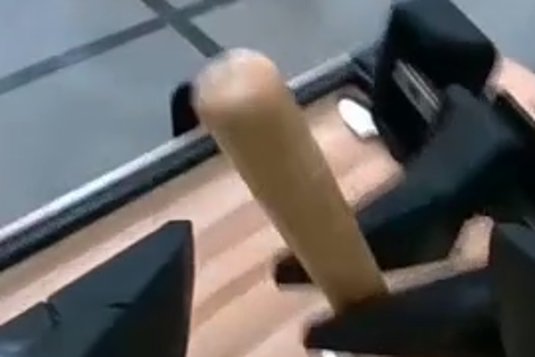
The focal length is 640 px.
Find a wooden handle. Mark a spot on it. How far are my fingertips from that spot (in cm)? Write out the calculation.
Where the fingertips would meet: at (342, 262), depth ≈ 11.0 cm
Wooden handle: at (321, 237), depth ≈ 14.4 cm
Ahead = object depth − fingertip depth = 14.4 − 11.0 = 3.4 cm
Right of the fingertips ≈ -0.1 cm
Down from the fingertips ≈ 0.0 cm
Distance = √(ahead² + right² + down²) = √(3.4² + (-0.1)² + 0.0²) = 3.4 cm
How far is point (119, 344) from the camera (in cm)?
7.1
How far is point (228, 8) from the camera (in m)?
2.398
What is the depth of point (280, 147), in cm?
12.5
